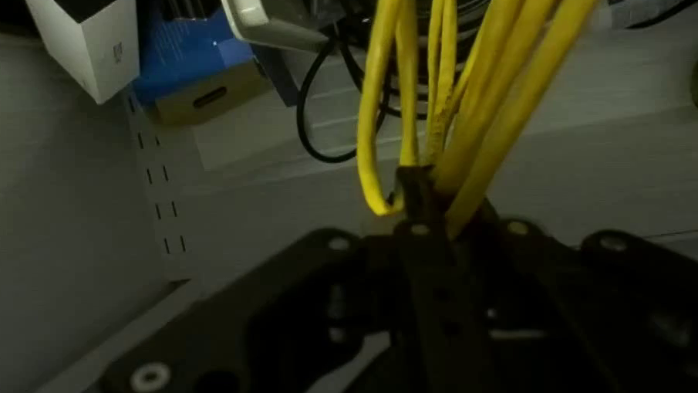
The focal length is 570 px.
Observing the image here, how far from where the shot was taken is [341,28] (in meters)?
0.385

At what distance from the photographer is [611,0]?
1.369 feet

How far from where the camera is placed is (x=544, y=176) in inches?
20.23

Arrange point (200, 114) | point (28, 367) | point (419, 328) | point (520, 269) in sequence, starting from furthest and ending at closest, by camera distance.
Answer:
point (200, 114) → point (28, 367) → point (520, 269) → point (419, 328)

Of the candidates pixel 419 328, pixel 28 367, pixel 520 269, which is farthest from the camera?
pixel 28 367

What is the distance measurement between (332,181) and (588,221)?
23.3 cm

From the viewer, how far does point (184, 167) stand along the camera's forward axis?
56.9 centimetres

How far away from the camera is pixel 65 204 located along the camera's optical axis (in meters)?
0.461

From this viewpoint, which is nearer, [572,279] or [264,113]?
[572,279]

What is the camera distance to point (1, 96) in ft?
1.344

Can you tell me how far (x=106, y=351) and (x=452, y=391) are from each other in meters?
0.447

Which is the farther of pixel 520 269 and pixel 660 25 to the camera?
pixel 660 25

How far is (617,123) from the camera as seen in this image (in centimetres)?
48.9

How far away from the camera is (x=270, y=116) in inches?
21.01

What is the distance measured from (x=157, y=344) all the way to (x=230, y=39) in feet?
1.232

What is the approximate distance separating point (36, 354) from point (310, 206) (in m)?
0.257

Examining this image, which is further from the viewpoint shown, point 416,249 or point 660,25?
point 660,25

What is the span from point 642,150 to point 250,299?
47.6 centimetres

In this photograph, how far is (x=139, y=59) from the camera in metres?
0.450

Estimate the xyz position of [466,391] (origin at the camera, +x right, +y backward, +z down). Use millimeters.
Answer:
(15, -73, 25)

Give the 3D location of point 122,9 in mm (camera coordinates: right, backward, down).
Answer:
(-148, -361, -122)

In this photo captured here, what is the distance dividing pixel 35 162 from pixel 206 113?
0.140 m

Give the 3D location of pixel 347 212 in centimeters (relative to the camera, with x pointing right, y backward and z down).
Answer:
(-0.2, -54.4, 1.5)
